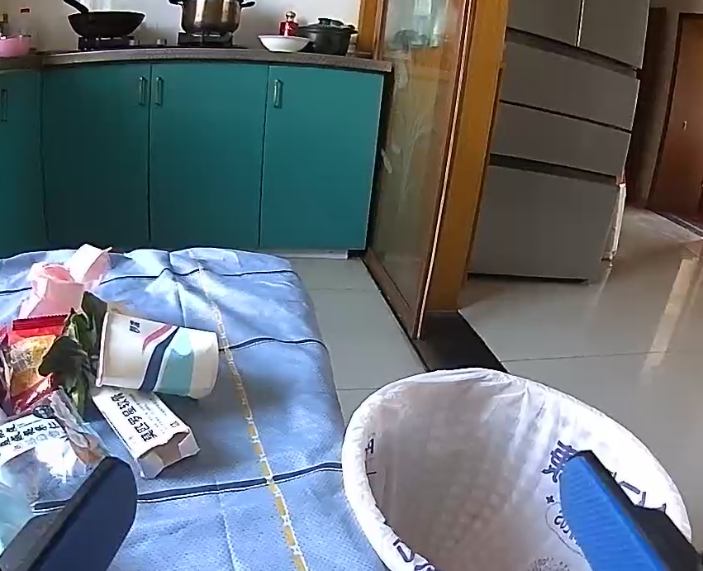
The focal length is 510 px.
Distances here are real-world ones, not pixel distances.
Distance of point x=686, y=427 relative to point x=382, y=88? 154.1 centimetres
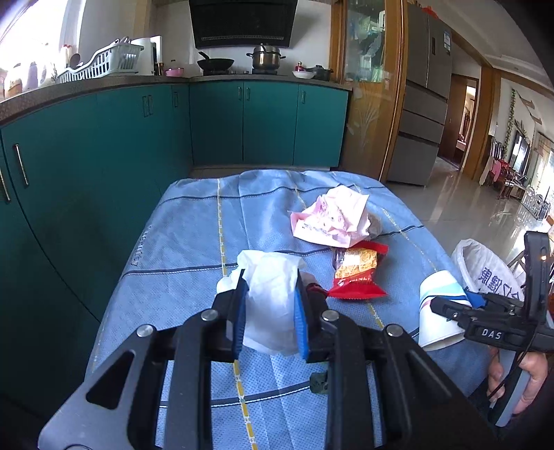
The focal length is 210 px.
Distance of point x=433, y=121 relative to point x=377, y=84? 85.0 centimetres
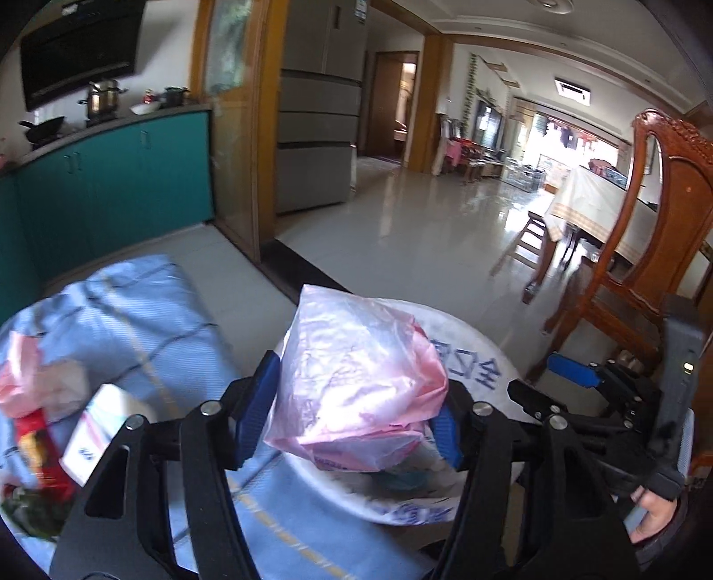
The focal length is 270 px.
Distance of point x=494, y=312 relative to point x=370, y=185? 202.2 centimetres
